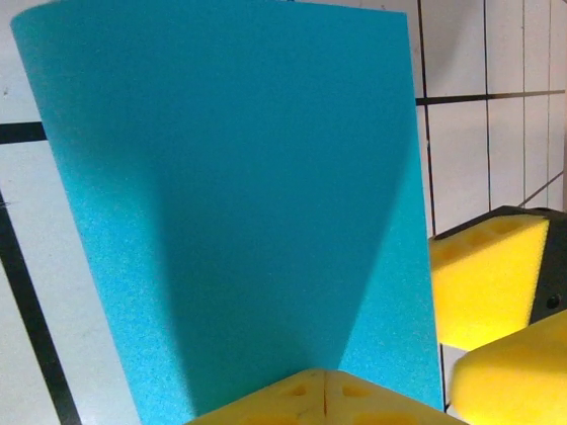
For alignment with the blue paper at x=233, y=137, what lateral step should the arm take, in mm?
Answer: 17 mm left to line up with the blue paper at x=233, y=137.
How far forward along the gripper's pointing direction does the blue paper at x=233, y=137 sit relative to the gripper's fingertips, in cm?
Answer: 1 cm along the approach axis.
